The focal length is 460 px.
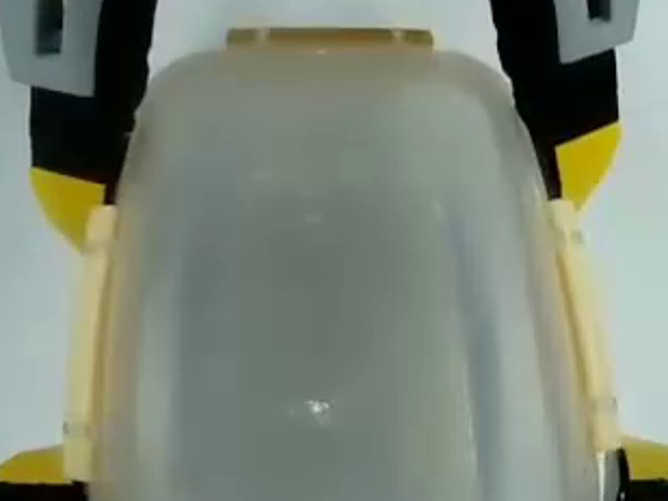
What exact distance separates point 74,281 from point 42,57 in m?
0.12

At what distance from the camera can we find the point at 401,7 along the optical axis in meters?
0.24

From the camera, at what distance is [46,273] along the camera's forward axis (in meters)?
0.17

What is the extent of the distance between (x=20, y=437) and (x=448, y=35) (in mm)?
292

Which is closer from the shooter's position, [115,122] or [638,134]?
[115,122]

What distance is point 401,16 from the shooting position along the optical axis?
24.1 cm

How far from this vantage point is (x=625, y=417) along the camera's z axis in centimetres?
15.4

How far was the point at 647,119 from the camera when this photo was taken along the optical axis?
0.22m

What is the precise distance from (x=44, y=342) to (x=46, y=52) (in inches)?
5.27

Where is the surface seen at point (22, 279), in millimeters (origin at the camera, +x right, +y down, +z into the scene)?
(-136, 14, 167)

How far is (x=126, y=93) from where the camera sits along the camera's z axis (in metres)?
0.08

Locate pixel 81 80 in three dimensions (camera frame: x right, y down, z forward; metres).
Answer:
(-0.047, -0.031, 0.072)

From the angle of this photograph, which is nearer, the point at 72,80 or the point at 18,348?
the point at 72,80

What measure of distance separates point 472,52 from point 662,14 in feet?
0.77

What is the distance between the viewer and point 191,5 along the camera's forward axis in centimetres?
24.0

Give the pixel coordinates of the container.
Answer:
(340,370)

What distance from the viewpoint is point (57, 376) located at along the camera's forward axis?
0.15 m

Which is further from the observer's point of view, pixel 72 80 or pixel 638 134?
pixel 638 134
